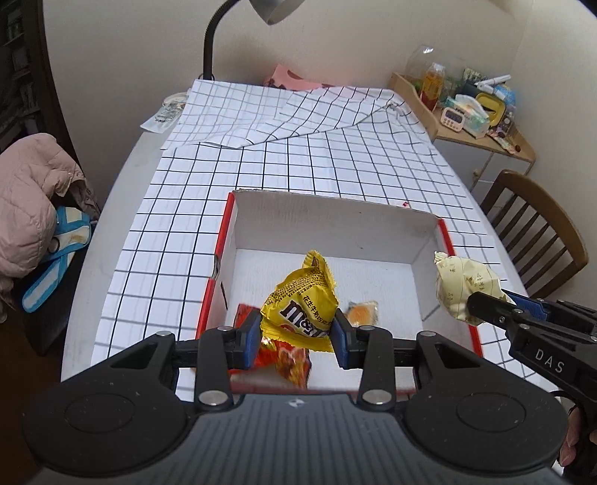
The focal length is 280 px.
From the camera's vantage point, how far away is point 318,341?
0.144 meters

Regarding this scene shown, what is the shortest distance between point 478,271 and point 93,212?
1.145 meters

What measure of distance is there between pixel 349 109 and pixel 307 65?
0.276 meters

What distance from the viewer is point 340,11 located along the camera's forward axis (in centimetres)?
64.0

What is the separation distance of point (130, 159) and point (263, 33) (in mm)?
581

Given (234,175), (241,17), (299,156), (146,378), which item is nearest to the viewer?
(146,378)

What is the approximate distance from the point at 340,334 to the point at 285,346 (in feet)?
0.515

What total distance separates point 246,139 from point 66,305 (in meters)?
0.674

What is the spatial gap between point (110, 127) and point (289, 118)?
713mm

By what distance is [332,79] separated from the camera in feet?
2.767

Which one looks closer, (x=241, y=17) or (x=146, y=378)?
(x=146, y=378)

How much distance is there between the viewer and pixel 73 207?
0.764m

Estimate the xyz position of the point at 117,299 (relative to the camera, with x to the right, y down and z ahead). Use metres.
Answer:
(-0.245, 0.070, 0.325)

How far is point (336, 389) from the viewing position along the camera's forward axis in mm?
291

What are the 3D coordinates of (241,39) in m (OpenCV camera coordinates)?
(-0.172, -0.663, 0.695)

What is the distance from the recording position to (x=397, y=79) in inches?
31.58

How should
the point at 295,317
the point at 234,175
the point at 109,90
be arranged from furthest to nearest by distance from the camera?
the point at 109,90
the point at 234,175
the point at 295,317

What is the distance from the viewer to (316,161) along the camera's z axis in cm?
55.8

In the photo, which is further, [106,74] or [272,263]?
[106,74]

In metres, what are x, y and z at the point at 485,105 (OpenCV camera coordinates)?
(0.719, -0.540, 0.768)

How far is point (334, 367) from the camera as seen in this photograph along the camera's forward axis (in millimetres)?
311

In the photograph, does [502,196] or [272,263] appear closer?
[272,263]

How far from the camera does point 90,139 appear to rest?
823 millimetres
